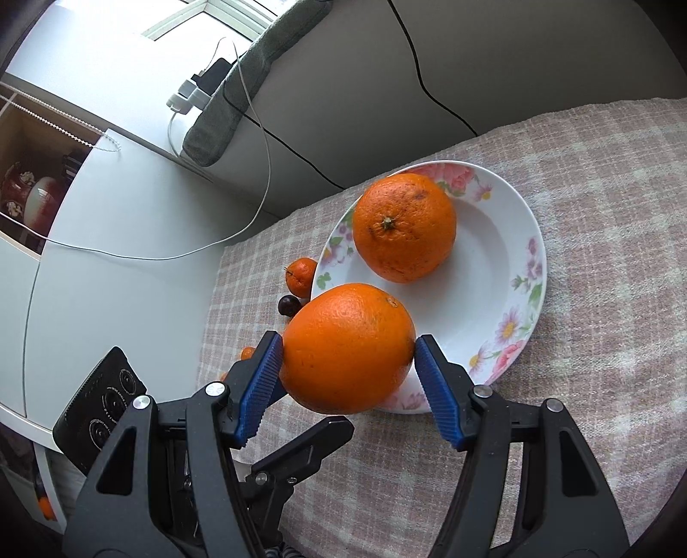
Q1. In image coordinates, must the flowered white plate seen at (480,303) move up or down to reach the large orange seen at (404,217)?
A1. Up.

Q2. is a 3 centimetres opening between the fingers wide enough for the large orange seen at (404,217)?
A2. No.

